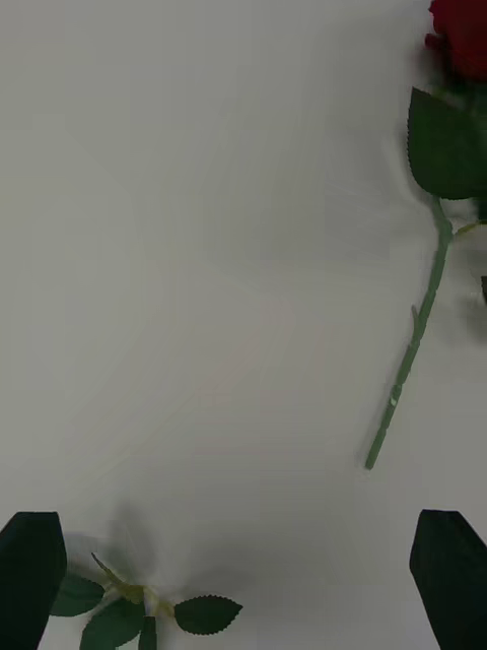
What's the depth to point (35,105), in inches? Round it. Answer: That's 9 inches.
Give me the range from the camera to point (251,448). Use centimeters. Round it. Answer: About 27 centimeters.
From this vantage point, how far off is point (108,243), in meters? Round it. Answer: Estimated at 0.24 meters.
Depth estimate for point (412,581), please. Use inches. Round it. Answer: The depth is 12 inches.
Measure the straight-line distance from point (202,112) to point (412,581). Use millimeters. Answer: approx 362 millimeters
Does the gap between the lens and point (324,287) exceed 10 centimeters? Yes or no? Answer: Yes
